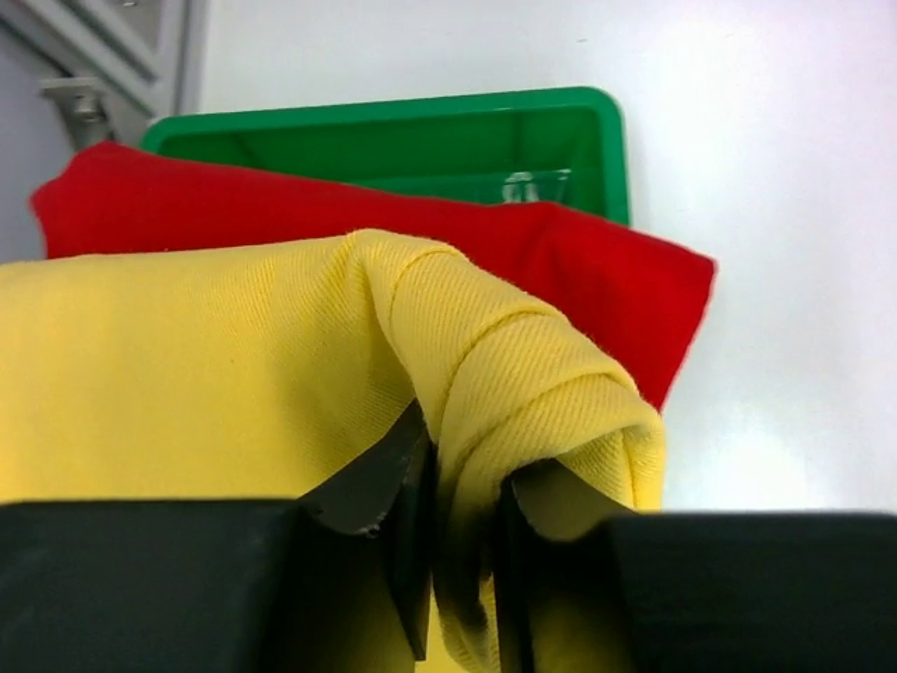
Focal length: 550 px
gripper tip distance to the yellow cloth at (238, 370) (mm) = 62
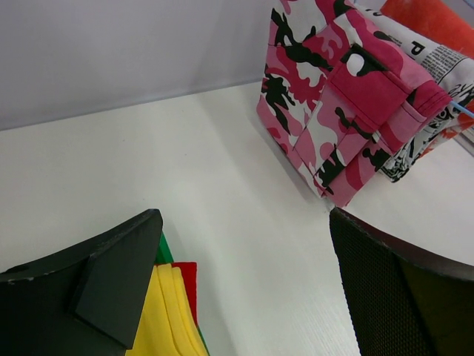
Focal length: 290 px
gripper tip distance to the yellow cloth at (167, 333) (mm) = 219
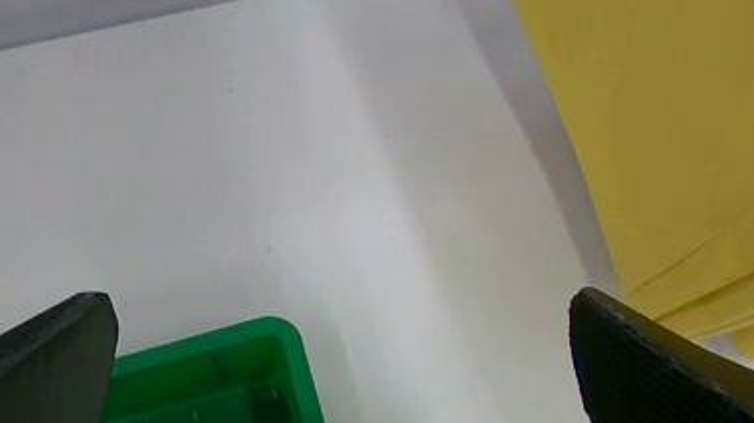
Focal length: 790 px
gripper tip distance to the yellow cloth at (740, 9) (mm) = 262
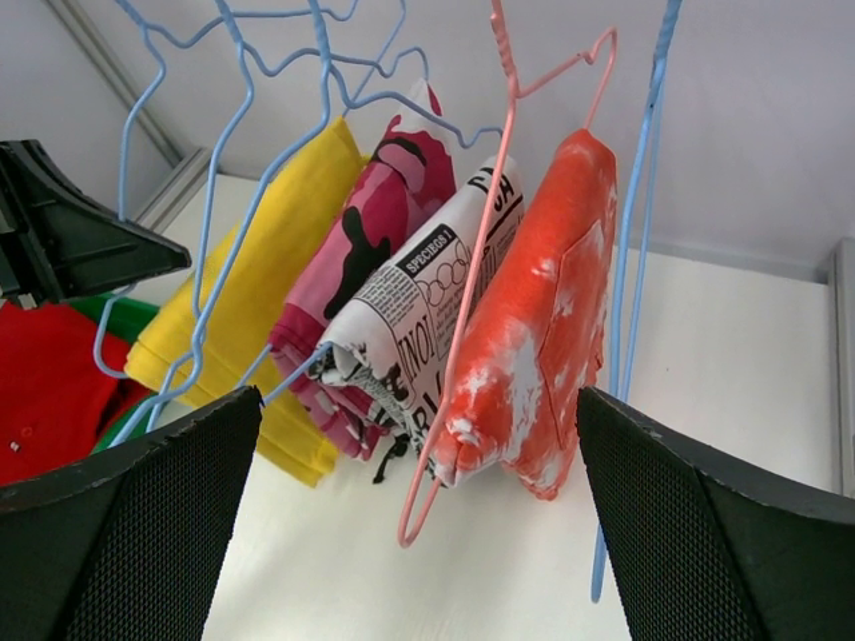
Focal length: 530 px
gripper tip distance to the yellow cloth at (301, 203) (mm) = 336
